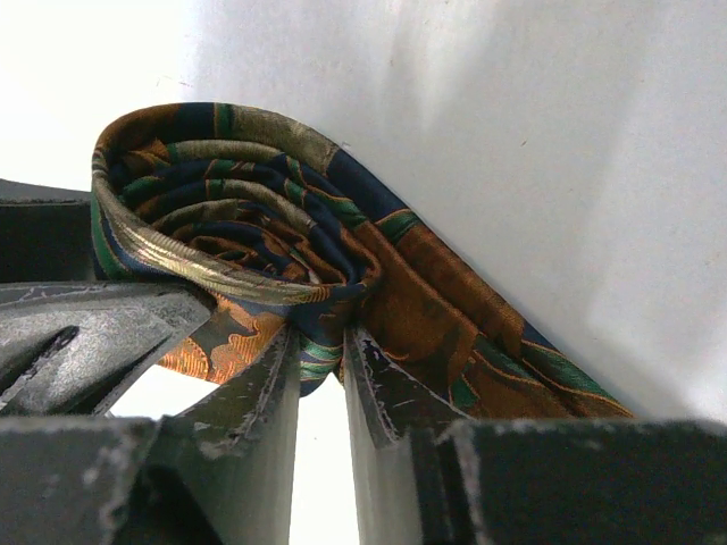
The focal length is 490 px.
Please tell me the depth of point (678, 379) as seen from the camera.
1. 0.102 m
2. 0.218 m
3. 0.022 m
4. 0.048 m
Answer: 1. 0.102 m
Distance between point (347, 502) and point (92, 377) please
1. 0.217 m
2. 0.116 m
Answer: 2. 0.116 m
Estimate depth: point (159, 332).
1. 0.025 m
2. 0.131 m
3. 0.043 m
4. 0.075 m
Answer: 2. 0.131 m
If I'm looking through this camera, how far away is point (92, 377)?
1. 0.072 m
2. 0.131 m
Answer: 2. 0.131 m
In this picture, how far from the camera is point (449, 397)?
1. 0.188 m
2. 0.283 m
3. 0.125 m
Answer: 3. 0.125 m
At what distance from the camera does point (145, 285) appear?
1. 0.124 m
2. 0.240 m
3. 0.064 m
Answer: 1. 0.124 m
